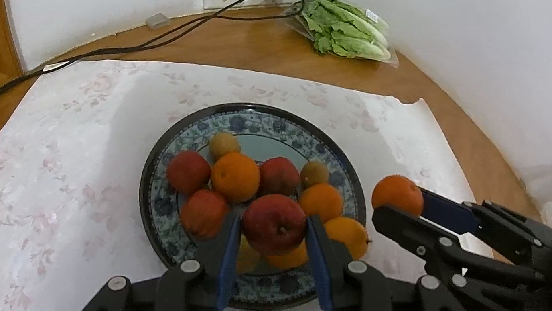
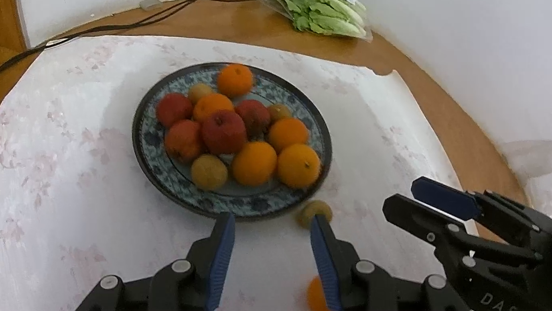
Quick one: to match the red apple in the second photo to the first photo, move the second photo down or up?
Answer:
Down
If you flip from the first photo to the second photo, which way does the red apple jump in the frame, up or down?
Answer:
Up
